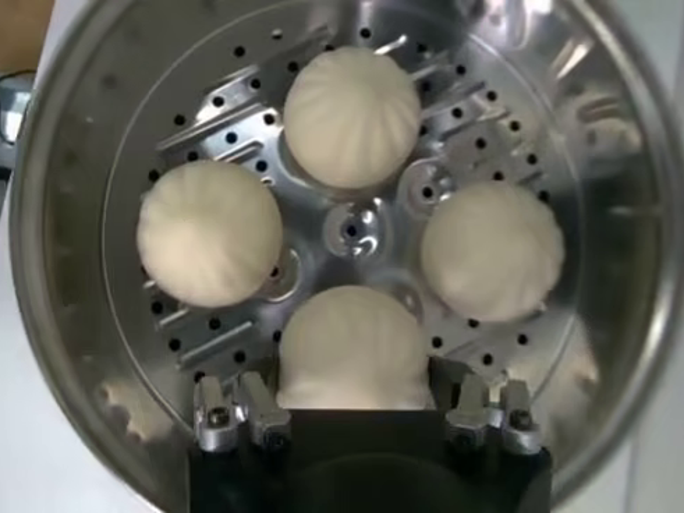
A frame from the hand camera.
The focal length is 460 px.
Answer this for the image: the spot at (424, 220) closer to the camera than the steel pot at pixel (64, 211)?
Nope
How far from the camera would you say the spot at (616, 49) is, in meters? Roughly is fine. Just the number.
0.21
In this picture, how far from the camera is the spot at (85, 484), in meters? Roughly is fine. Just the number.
0.38
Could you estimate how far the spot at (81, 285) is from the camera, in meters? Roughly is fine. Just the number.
0.23
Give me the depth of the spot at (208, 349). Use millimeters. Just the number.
257
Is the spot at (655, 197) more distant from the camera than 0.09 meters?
Yep
